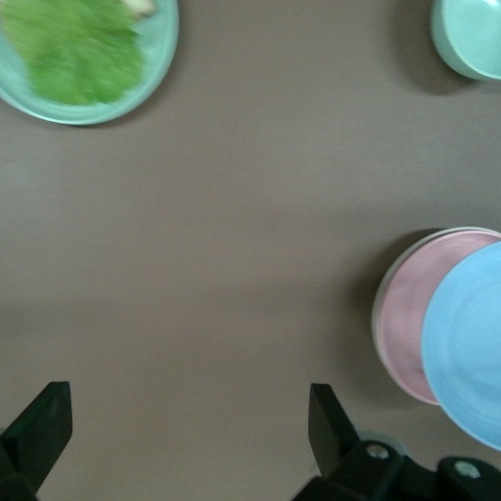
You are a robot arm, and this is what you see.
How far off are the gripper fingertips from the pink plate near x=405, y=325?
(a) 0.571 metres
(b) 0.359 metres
(b) 0.359 metres
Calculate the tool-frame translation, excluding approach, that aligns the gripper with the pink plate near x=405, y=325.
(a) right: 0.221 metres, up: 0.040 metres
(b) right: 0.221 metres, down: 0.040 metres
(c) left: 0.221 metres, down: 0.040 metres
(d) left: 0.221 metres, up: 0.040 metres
(b) right: 0.221 metres, down: 0.040 metres
